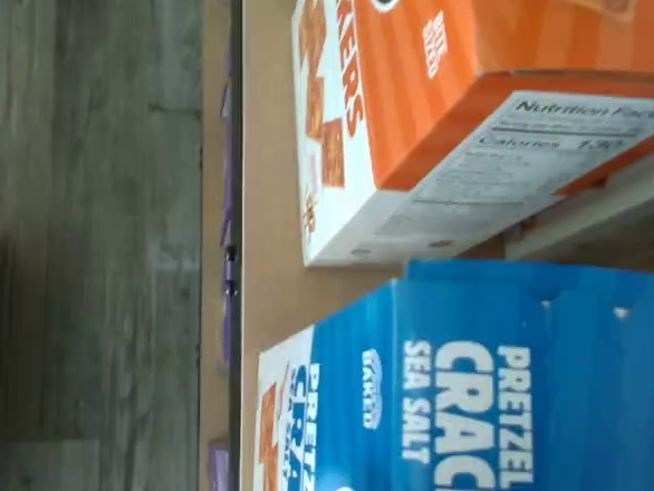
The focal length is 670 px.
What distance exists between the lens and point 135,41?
1.12m

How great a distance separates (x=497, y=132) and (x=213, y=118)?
0.92m

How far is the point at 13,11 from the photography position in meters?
1.09

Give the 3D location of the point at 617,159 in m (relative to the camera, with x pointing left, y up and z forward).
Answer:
(-0.085, 0.025, 0.198)

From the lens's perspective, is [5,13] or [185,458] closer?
[185,458]

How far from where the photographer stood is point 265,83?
1.191 feet

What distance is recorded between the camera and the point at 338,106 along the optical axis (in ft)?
0.85

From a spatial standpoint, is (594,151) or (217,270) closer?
(594,151)

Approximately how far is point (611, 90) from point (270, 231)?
213 mm

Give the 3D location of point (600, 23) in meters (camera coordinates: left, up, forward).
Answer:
(-0.060, 0.049, 0.150)

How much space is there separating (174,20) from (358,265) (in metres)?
0.94

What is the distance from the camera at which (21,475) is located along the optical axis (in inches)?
36.66

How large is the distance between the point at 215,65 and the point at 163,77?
0.332ft

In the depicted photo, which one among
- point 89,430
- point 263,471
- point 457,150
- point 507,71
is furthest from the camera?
point 89,430

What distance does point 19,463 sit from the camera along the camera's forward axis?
0.94 m

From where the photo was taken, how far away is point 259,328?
33.0 centimetres

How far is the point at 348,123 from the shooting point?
0.803 ft

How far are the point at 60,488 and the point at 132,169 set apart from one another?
480mm

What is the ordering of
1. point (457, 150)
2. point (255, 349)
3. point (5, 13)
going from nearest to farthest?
point (457, 150) → point (255, 349) → point (5, 13)

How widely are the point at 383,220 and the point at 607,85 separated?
11.2cm

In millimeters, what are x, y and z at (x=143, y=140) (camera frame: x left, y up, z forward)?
(293, 168, 1086)

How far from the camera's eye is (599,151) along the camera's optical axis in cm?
19.0
